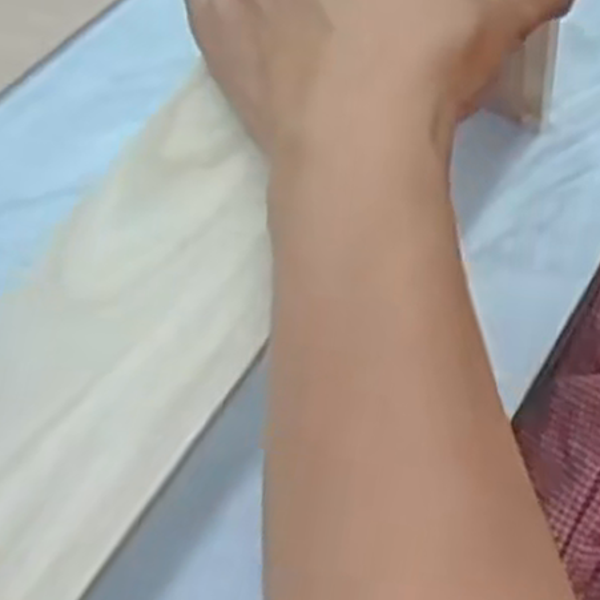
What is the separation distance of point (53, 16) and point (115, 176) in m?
0.226

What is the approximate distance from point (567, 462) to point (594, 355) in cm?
6.3

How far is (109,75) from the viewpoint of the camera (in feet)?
1.591

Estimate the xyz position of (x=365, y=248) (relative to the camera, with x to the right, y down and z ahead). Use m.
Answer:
(0.015, -0.011, 0.221)

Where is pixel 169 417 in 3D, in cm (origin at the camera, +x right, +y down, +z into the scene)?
(-3.3, 3.0, 27.7)

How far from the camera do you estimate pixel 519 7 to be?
0.902 feet

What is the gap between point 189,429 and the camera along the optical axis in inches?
10.86

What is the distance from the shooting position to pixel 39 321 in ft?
0.954

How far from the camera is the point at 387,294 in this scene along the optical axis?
0.217 meters

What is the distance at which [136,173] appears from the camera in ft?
1.005

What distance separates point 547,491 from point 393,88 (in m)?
0.322

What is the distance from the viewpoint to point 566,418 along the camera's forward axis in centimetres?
50.9

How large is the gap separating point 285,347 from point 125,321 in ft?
0.276

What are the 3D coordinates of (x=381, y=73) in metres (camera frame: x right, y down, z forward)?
(0.020, -0.055, 0.239)

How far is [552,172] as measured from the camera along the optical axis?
0.426 m

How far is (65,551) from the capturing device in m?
0.270
